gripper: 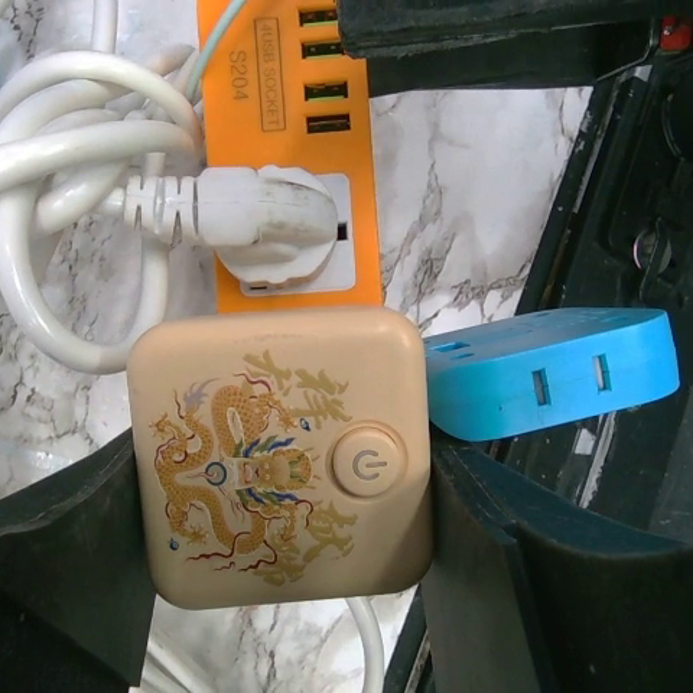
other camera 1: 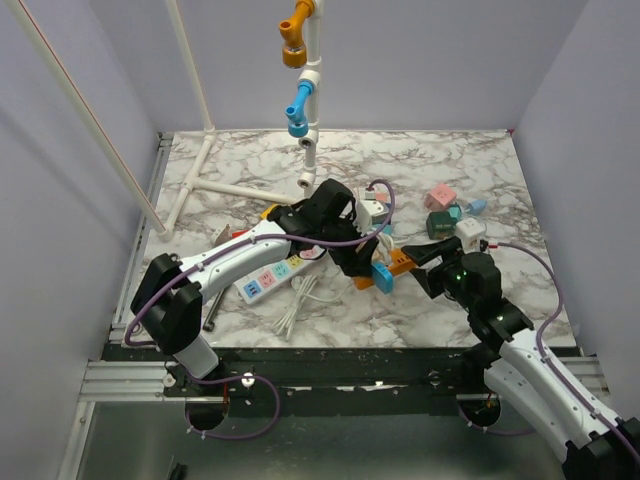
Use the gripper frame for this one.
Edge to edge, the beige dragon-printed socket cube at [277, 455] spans 2.1 in.
